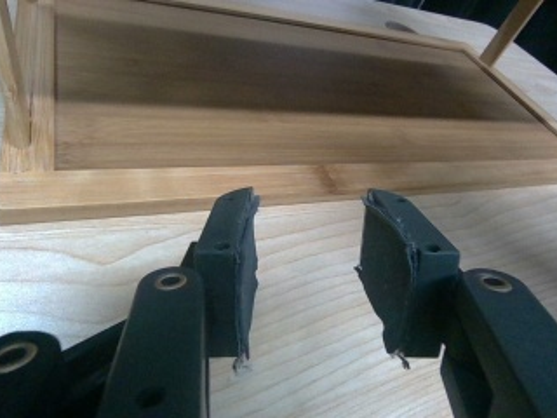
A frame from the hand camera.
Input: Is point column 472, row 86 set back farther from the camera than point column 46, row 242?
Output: yes
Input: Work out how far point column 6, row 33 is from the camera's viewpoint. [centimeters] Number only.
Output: 13.1
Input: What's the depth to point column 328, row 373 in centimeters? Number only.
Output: 14.8
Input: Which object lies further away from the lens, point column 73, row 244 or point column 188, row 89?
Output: point column 188, row 89
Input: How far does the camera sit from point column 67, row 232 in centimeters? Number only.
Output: 15.4
